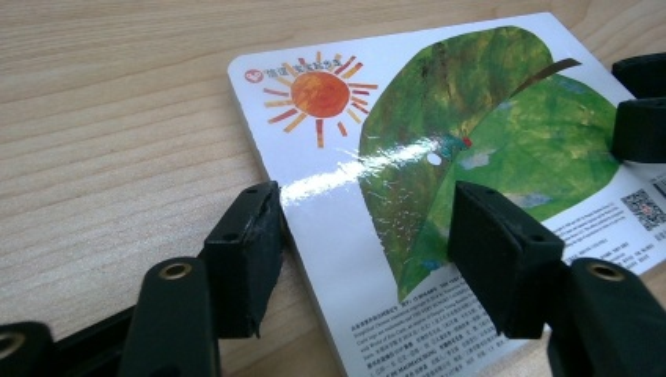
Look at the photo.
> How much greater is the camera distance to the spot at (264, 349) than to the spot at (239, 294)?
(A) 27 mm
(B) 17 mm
(A)
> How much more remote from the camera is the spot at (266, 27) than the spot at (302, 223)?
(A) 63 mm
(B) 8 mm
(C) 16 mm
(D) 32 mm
(A)
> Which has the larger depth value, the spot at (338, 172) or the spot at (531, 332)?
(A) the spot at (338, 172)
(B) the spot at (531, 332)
(A)
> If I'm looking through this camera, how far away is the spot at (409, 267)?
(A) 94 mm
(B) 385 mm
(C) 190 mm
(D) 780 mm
(A)
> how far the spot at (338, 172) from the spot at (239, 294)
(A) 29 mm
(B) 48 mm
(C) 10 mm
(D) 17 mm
(B)
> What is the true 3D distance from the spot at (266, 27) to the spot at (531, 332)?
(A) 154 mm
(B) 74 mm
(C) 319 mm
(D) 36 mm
(A)
